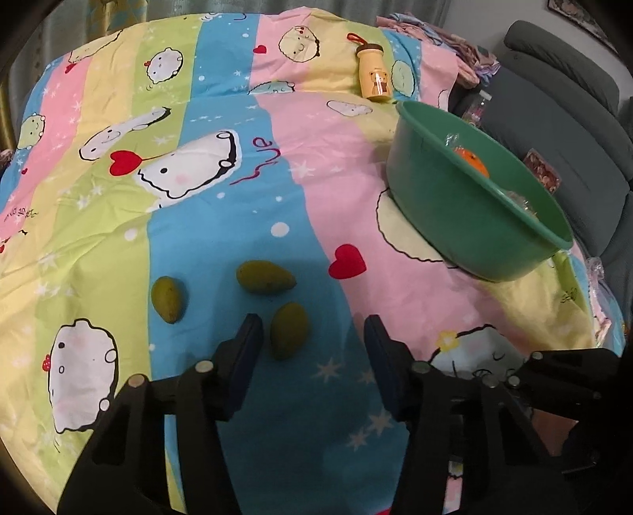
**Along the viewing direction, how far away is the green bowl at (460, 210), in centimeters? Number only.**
13.3

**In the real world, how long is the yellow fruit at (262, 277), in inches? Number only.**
1.3

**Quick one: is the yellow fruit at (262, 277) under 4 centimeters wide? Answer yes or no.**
Yes

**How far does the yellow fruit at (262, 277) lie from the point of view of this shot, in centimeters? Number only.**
13.2

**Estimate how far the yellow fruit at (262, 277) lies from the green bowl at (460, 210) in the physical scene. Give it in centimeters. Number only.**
12.8

